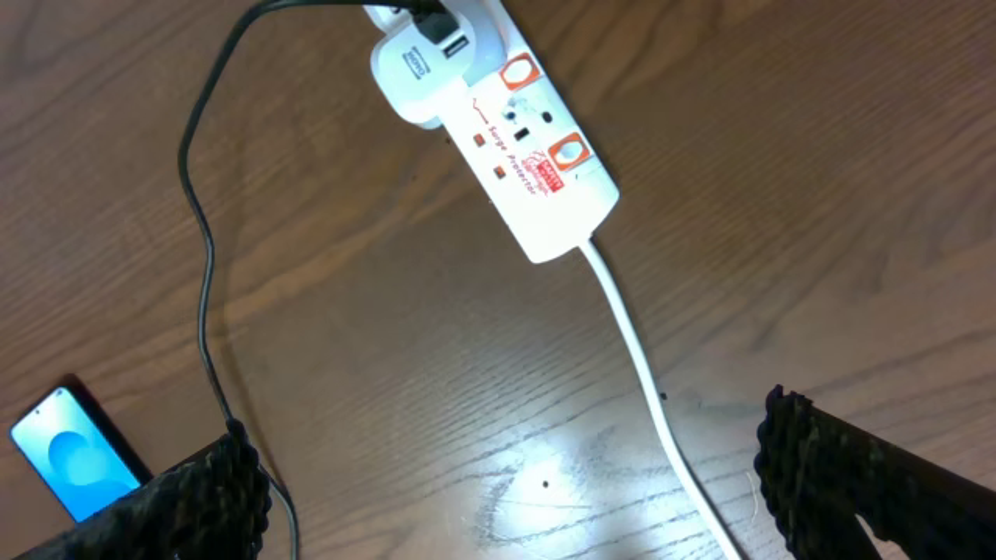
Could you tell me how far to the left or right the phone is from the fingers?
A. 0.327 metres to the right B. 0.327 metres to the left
B
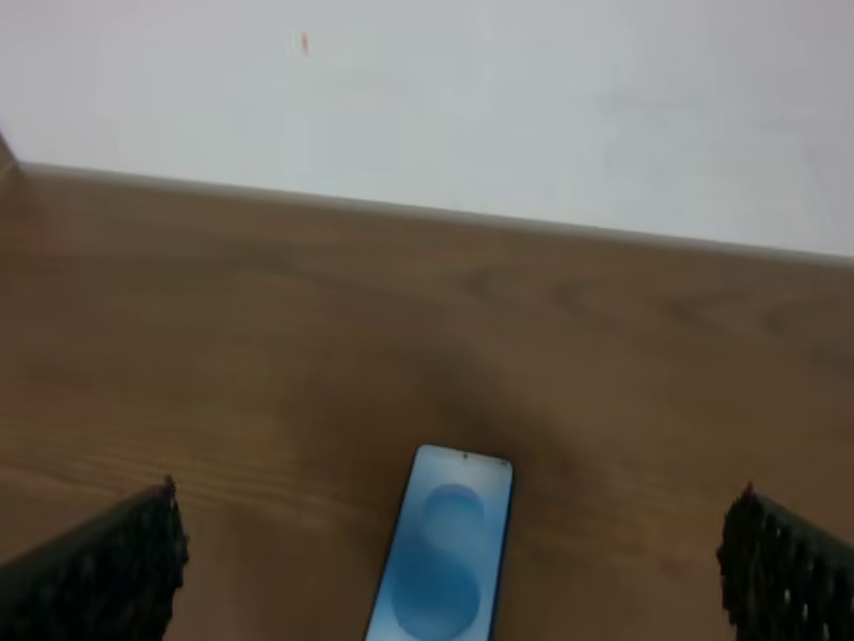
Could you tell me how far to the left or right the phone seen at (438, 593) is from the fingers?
0.013 metres to the left
